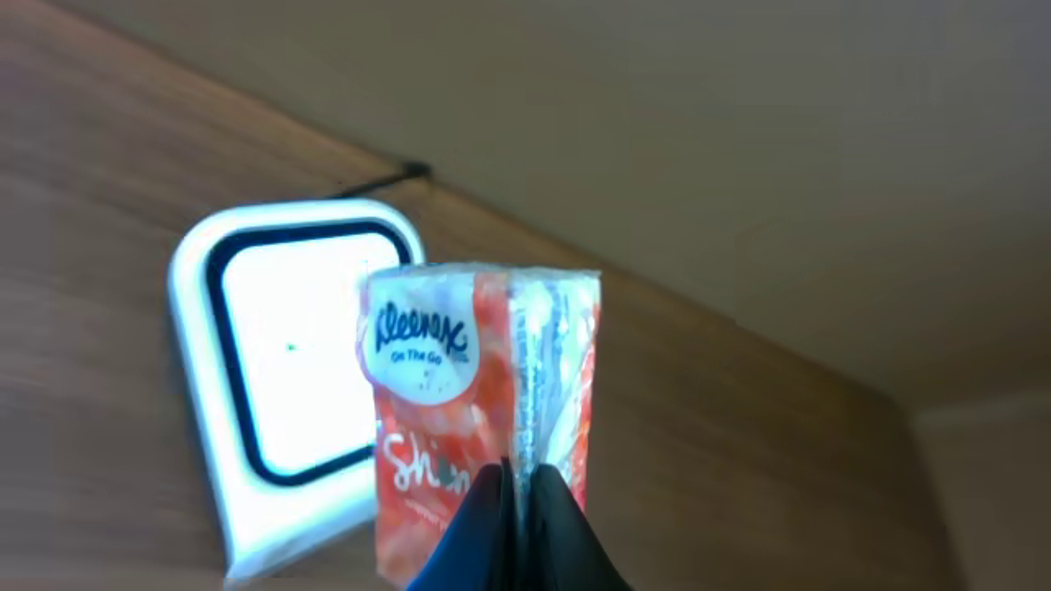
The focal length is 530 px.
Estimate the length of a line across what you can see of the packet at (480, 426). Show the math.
Actual span: about 4.3 cm
Edges: (378, 426), (588, 426)
Apparent span = 588 - 378 = 210 px
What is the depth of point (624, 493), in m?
0.34
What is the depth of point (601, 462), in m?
0.34
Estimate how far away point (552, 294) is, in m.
0.10
